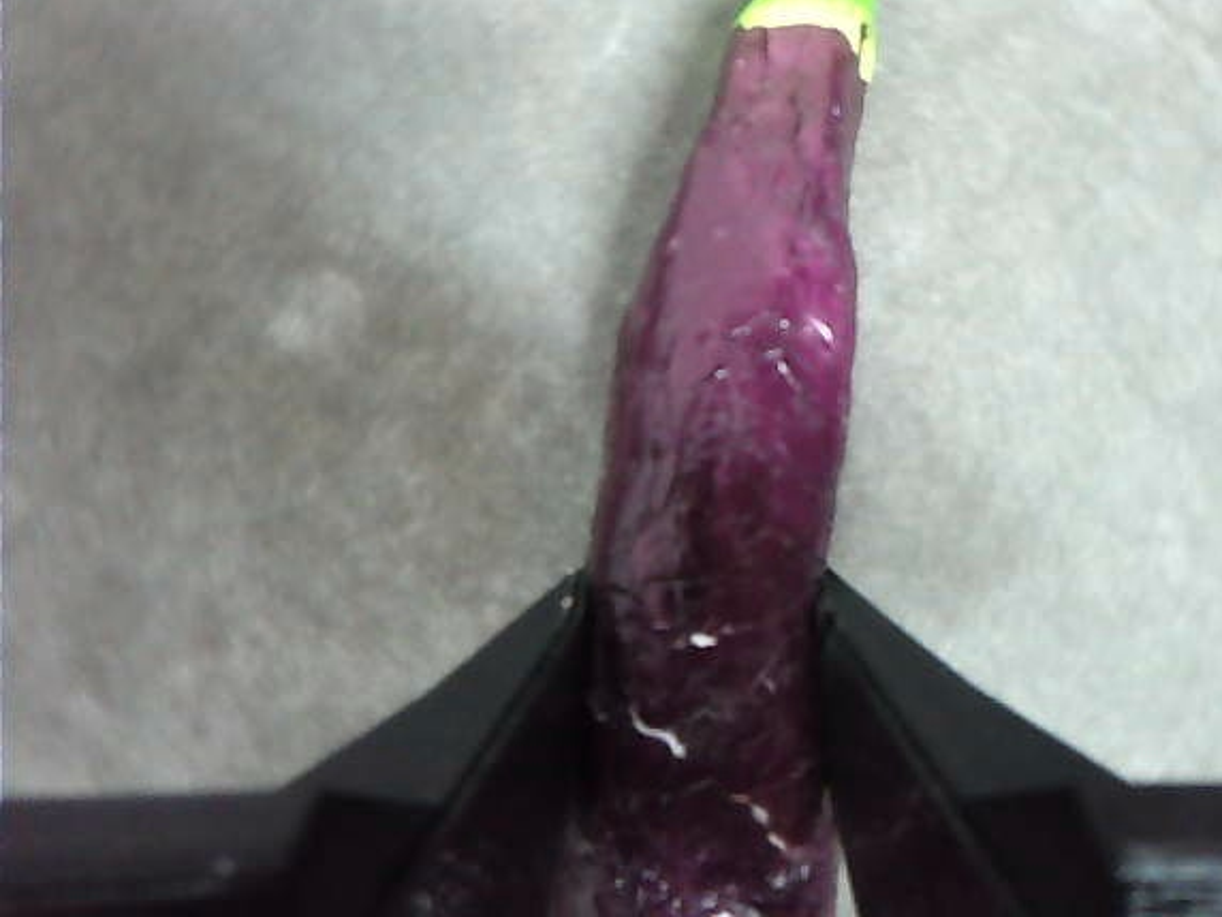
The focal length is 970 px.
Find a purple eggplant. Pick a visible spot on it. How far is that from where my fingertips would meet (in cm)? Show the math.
Where the fingertips would meet: pixel (699, 601), depth ≈ 13.3 cm
Purple eggplant: pixel (706, 819), depth ≈ 10.9 cm
Ahead = object depth − fingertip depth = 10.9 − 13.3 = -2.4 cm
Right of the fingertips ≈ 0.1 cm
Down from the fingertips ≈ 1.9 cm
Distance = √(ahead² + right² + down²) = √((-2.4)² + 0.1² + 1.9²) = 3.1 cm
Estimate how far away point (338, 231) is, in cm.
16.1
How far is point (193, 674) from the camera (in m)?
0.155
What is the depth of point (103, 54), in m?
0.162
